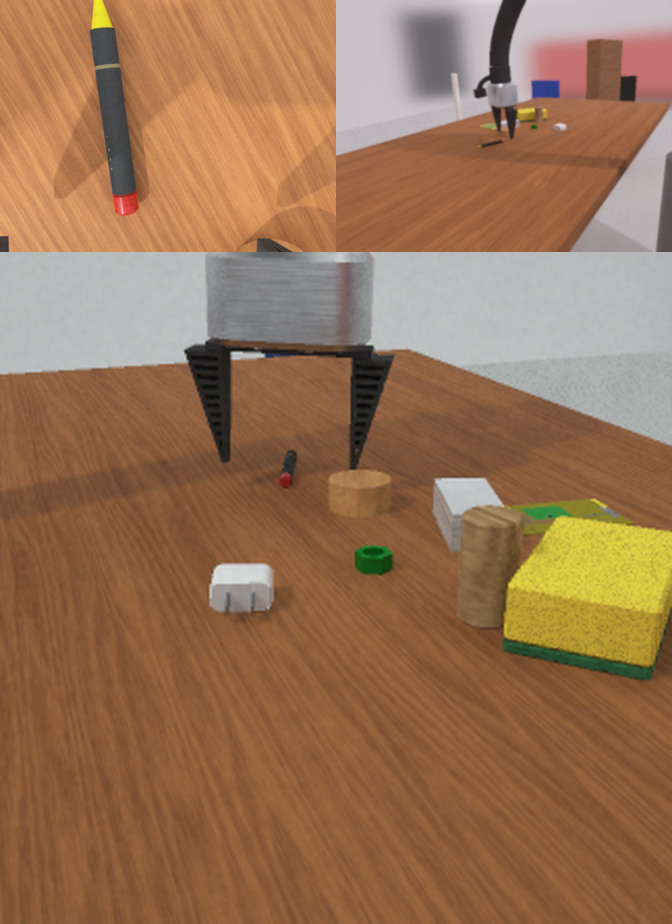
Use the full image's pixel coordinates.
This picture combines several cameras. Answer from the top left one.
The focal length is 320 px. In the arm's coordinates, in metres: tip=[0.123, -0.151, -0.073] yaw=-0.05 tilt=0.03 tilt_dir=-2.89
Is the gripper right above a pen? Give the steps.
Pen: pixel (113, 111)
Where the gripper would land: (139, 224)
Error right in the picture ≈ -0.008 m
Error up in the picture ≈ 0.048 m
Picture right, in the arm's axes = (cos(yaw), sin(yaw)) = (cos(-0.05), sin(-0.05)) = (0.999, -0.050)
Picture up, in the arm's axes = (-sin(yaw), cos(yaw)) = (0.050, 0.999)
Move = error right * picture right + error up * picture up = -0.008 * (0.999, -0.050) + 0.048 * (0.050, 0.999) = (-0.006, 0.048) m
Target = tip + move = (0.123, -0.151) + (-0.006, 0.048) = (0.117, -0.103) m
Length of the move = sqrt((-0.006)^2 + 0.048^2) = 0.048 m
Lined up (within 0.02 m)? 0.048 >= 0.02, so no
